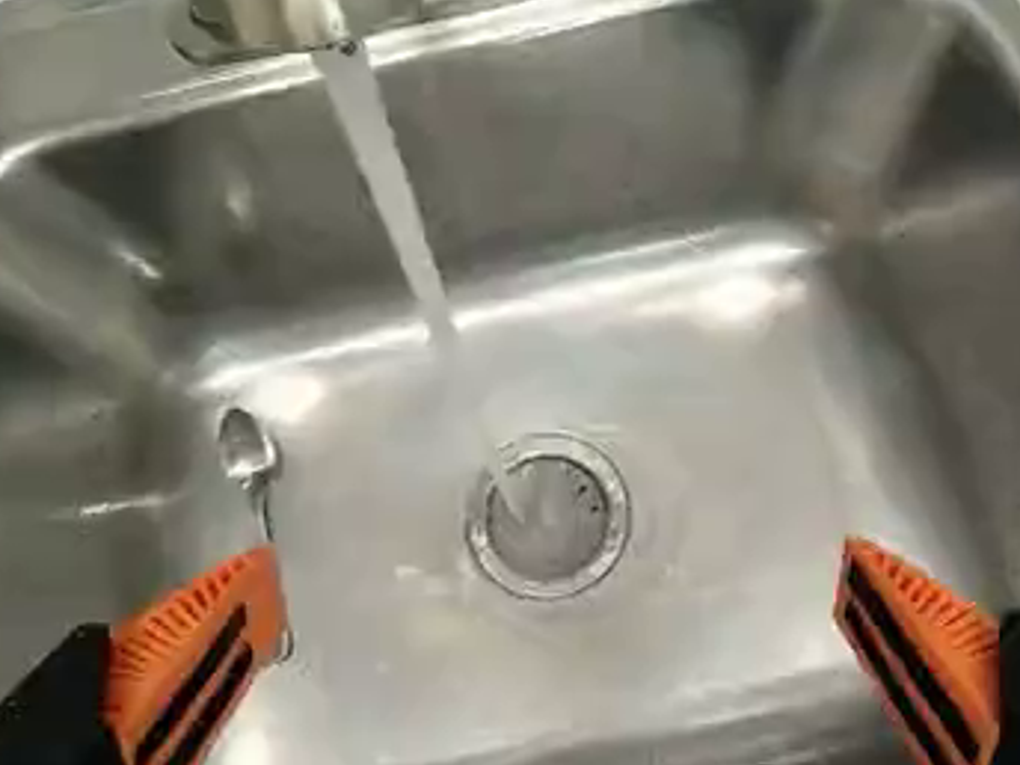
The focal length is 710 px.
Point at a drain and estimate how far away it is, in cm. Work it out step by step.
Location: (555, 555)
Opposite edges: (469, 517), (630, 517)
Span in pixels = 630 - 469 = 161 px
Actual span: about 11.2 cm
Distance = focal length * actual span / span in pixels = 710 * 11.2 / 161 = 49.4 cm
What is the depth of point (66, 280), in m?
0.404
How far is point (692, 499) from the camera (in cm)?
49.0
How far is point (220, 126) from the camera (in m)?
0.373
